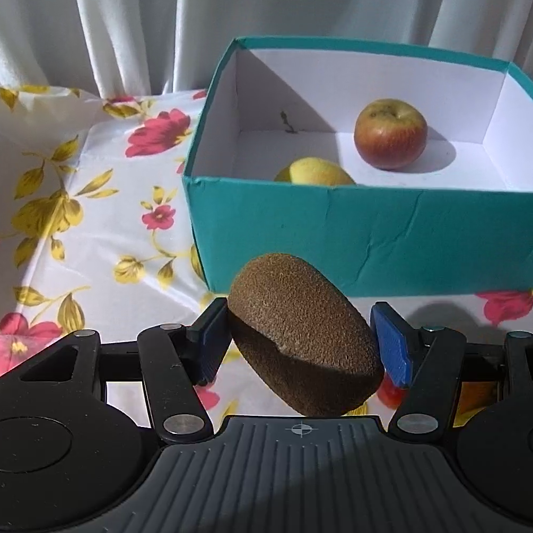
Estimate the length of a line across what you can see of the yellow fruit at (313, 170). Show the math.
Real span ≈ 4.9 cm
Opposite edges: (283, 169), (347, 173)
Apparent span = √((347 - 283)² + (173 - 169)²) = 64 px
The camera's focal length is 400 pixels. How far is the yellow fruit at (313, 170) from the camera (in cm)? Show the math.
Depth = focal length · real span / apparent span = 400 · 4.9 / 64 = 30.6 cm
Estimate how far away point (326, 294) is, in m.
0.127
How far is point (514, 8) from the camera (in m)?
0.447
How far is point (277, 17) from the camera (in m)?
0.432
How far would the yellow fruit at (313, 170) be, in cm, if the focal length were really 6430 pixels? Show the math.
Depth = focal length · real span / apparent span = 6430 · 4.9 / 64 = 492.3 cm
